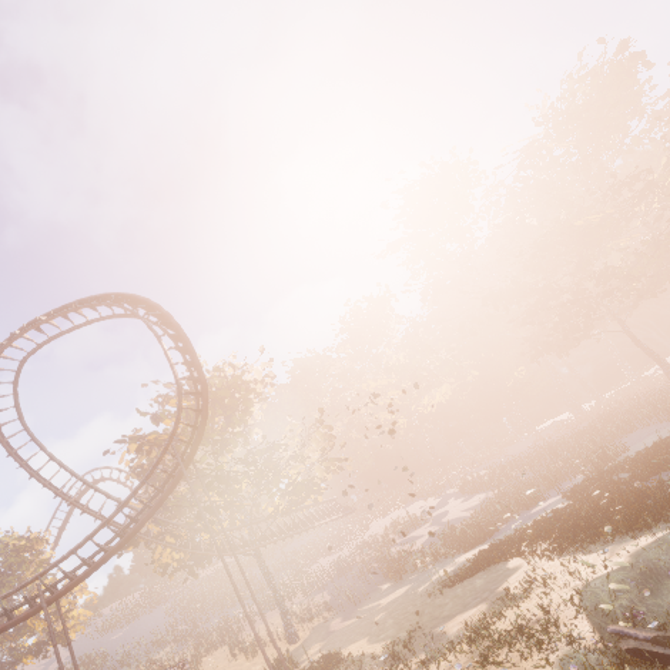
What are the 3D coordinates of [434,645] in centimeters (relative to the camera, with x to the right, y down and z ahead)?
(352, 1128, 1591)

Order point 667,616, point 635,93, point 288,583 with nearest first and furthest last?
point 667,616 < point 288,583 < point 635,93

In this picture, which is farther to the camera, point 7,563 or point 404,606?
point 7,563

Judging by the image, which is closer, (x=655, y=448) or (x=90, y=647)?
(x=655, y=448)

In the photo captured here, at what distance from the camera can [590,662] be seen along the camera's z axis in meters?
9.84

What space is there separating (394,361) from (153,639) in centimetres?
4800

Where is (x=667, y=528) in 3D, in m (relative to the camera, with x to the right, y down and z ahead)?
(9.00, 5.39, 13.05)

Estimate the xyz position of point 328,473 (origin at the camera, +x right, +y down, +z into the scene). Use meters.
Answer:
(-0.64, 10.54, 33.29)

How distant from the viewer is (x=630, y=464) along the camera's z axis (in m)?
25.1

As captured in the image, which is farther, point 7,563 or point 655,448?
point 7,563

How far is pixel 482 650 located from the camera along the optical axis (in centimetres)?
1201

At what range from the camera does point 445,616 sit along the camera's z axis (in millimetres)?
17865

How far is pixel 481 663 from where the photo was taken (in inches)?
466

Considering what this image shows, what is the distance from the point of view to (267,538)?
3224 centimetres

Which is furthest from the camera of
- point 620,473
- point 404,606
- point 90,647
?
point 90,647

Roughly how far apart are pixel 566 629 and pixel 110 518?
1772cm

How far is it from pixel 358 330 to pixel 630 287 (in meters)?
30.0

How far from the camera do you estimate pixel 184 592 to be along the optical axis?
57228 millimetres

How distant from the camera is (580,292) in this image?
163 ft

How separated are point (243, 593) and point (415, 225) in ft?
173

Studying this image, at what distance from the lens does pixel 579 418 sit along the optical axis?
206 ft

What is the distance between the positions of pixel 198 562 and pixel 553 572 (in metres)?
24.3

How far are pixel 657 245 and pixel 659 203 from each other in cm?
673
